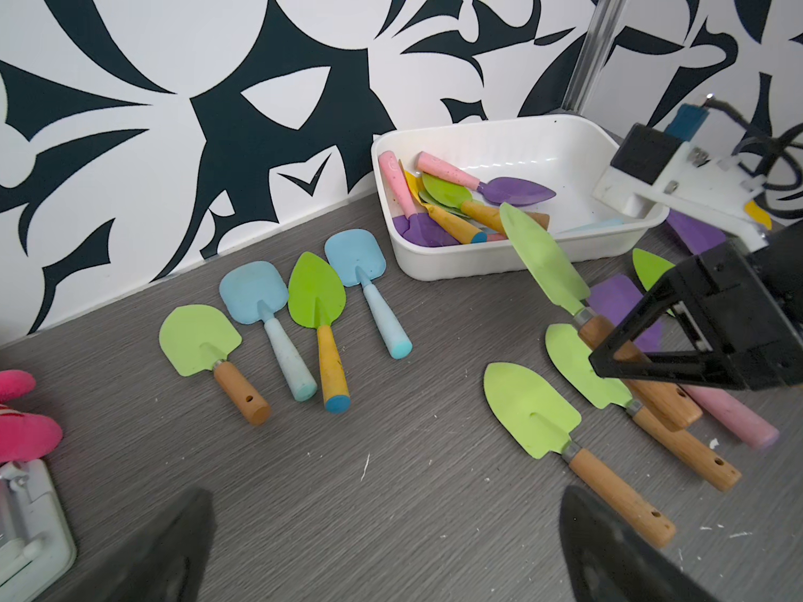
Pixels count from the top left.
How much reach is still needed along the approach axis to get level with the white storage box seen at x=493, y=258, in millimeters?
338 mm
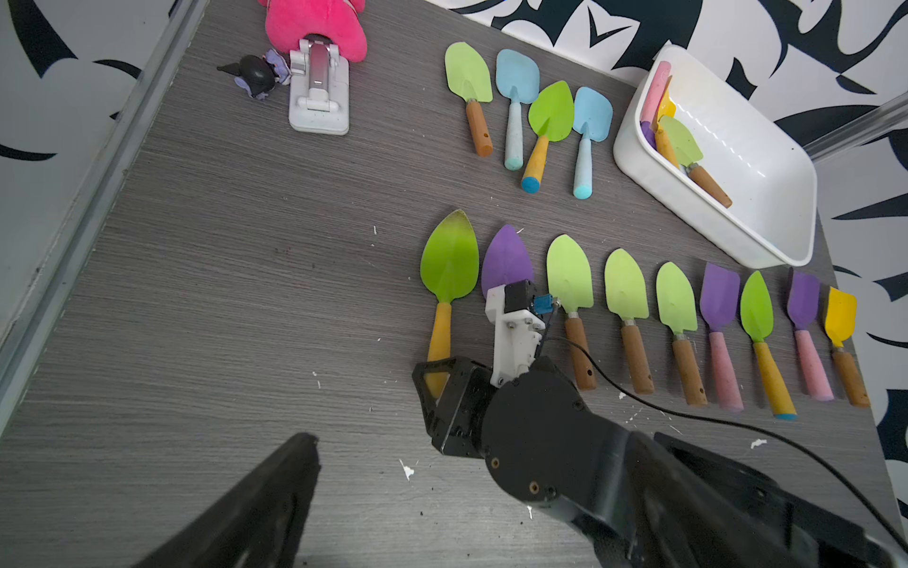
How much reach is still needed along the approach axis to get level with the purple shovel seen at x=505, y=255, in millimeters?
304 mm
